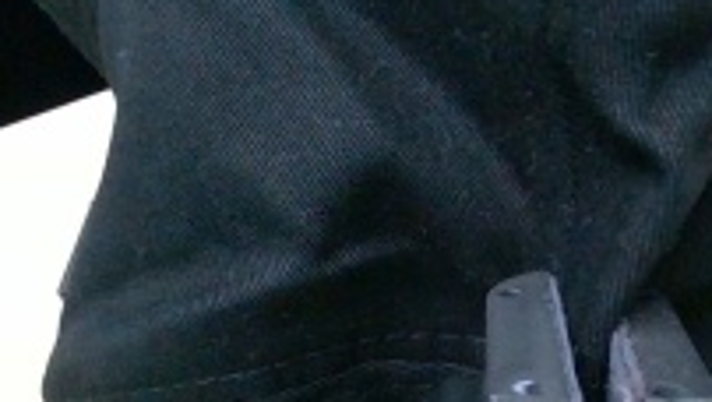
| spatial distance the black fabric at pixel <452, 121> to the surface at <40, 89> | 128.2 cm |
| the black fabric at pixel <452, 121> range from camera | 9.8 cm |
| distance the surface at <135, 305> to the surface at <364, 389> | 3.4 cm |
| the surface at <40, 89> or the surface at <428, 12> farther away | the surface at <40, 89> |
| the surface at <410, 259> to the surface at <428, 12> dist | 3.1 cm |
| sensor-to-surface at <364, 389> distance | 10.6 cm |
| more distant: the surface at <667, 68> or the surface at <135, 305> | the surface at <135, 305> |
